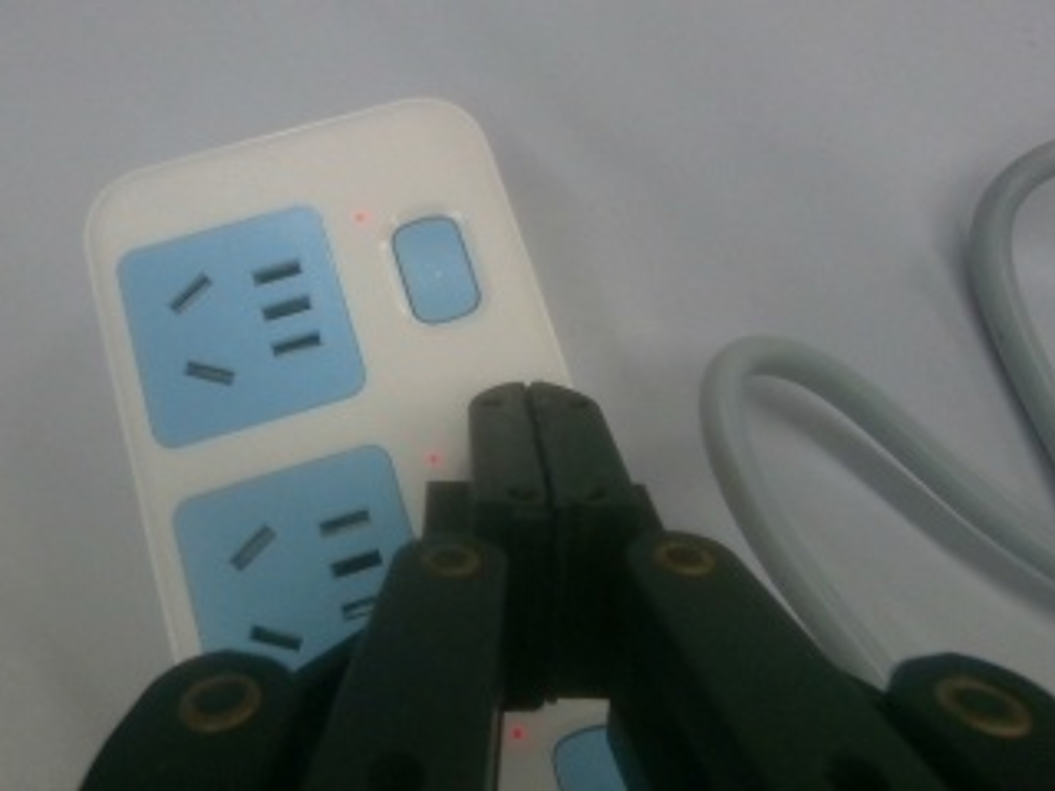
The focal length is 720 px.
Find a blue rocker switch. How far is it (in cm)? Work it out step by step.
Position in the image: (436, 265)
Endpoints: (419, 218), (452, 318)
Span in the image = sqrt((452 - 419)^2 + (318 - 218)^2) = 105 px
Physical span: about 1.8 cm
Distance = focal length * physical span / span in the image = 720 * 1.8 / 105 = 12.3 cm
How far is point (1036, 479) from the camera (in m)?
0.144
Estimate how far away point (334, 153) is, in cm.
12.1
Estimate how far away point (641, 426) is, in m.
0.143
